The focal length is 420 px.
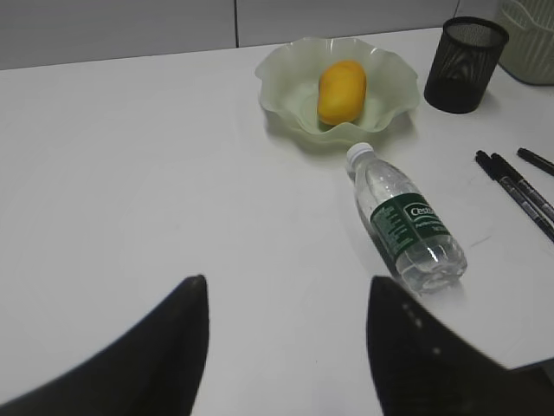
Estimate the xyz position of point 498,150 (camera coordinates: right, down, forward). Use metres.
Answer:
(0.277, -0.053, 0.538)

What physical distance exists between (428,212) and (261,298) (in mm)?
172

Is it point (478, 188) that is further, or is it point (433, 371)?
point (478, 188)

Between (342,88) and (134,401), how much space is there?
509mm

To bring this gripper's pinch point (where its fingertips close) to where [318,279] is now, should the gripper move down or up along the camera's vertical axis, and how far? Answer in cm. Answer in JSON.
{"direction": "down", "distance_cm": 5.1}

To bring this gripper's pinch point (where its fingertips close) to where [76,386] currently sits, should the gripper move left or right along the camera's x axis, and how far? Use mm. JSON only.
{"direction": "left", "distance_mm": 34}

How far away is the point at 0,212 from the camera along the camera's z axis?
45.4 cm

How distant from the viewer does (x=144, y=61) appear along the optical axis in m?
0.666

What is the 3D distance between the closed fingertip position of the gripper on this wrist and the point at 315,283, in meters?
0.287

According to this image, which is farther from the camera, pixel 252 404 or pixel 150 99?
pixel 150 99

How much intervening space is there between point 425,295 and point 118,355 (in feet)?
1.198

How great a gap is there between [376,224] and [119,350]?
354 mm

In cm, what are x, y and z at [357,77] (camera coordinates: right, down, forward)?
(10.4, -14.9, 55.5)

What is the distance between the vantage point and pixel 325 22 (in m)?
0.713

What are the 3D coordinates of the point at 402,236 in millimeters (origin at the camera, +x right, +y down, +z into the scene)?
(113, 39, 384)

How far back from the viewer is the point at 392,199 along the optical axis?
1.337 feet

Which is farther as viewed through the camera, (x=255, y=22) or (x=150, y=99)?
(x=255, y=22)

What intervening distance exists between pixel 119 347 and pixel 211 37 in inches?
26.25

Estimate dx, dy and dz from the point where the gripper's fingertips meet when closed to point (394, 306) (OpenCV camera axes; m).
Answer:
(0.025, -0.006, -0.023)

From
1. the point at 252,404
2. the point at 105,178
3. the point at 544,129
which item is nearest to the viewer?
the point at 252,404

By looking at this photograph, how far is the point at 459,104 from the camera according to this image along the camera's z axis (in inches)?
22.83

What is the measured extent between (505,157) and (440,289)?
0.229 m

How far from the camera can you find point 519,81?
649mm

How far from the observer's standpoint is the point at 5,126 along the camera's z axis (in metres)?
0.552

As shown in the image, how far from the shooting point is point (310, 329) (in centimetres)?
37.0

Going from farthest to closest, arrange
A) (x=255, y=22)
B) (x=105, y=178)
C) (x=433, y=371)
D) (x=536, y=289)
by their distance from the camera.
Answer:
(x=255, y=22) > (x=105, y=178) > (x=536, y=289) > (x=433, y=371)

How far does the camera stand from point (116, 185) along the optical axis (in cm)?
48.3
